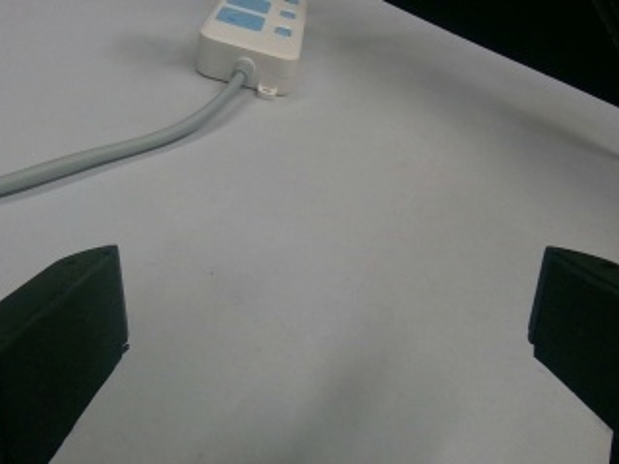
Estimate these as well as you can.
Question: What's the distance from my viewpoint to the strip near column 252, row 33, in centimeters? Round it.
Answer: 30 centimeters

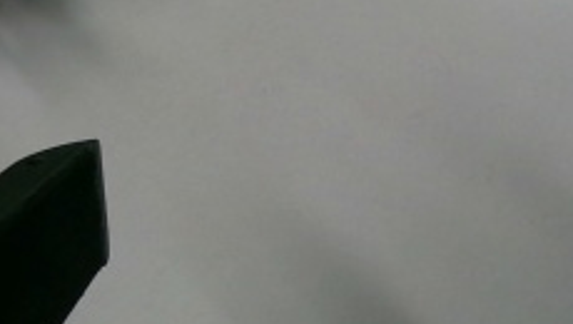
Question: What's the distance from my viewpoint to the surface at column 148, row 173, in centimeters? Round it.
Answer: 23 centimeters

